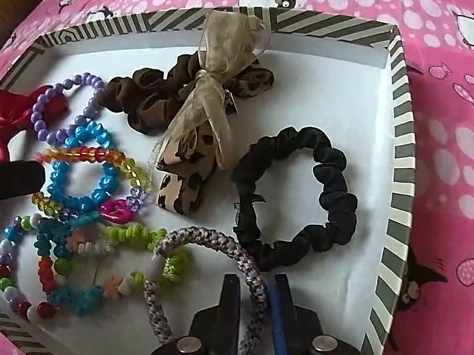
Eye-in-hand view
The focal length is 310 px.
What's the actual width across the black scrunchie (inches)? Number only.
Answer: 2.1
Can you tell how far the black scrunchie is from the camera (inches)? Number only.
Answer: 5.2
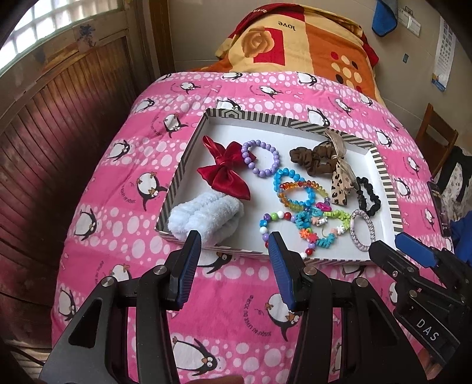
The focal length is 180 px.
What's the actual width across the white fluffy scrunchie at column 214, row 214 (inches)? Number only.
Answer: 2.0
Can you tell how far the white fluffy scrunchie at column 214, row 214 is from the camera (inches)? Number only.
Answer: 6.4
